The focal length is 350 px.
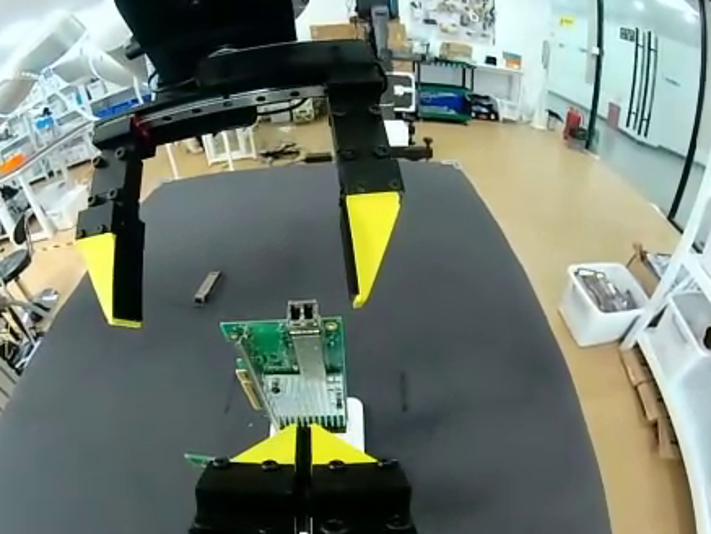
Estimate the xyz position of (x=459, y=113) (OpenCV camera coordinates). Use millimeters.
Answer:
(1221, -1789, 3579)

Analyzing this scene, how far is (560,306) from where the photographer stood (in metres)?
1.352

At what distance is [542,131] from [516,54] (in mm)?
1040

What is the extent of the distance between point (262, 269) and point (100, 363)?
9.61 inches

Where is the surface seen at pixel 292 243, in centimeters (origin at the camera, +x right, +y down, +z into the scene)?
(-8.8, -3.4, 47.9)

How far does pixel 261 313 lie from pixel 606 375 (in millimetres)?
1404

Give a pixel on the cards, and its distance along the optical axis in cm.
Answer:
(308,388), 19.5 cm

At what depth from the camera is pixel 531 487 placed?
20.9 cm

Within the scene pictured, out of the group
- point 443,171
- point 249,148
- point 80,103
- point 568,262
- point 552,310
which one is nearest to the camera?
point 443,171

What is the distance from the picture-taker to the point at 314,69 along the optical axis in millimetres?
131

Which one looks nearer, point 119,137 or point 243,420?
point 119,137

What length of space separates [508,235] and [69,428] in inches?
79.53

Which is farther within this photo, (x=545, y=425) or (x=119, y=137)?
(x=545, y=425)

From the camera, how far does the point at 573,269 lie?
127.7cm

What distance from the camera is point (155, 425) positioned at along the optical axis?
261 millimetres

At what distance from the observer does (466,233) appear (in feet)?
1.590

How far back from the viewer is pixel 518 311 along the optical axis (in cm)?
36.2

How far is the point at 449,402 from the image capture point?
282 millimetres
